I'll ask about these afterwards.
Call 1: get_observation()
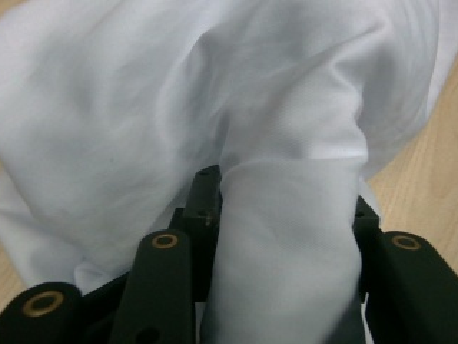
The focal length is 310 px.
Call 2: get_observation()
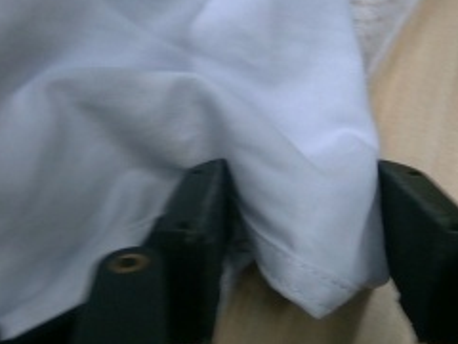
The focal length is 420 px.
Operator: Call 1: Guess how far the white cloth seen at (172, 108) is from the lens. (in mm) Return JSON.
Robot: {"value_mm": 118}
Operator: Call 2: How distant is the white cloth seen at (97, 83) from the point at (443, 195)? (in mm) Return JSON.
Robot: {"value_mm": 80}
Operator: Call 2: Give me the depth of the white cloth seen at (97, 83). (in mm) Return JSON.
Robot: {"value_mm": 101}
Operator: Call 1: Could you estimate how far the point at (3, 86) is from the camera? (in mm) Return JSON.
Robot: {"value_mm": 110}
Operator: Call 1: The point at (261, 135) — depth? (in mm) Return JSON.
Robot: {"value_mm": 82}
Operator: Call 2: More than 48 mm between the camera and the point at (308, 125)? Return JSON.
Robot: {"value": true}
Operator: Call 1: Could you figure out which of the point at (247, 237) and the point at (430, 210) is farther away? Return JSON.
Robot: {"value": "point at (430, 210)"}
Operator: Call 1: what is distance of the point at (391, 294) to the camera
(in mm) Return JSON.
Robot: {"value_mm": 59}
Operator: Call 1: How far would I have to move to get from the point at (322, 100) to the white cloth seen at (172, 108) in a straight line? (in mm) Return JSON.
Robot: {"value_mm": 60}
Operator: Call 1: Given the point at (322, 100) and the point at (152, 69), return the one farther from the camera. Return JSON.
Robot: {"value": "point at (152, 69)"}
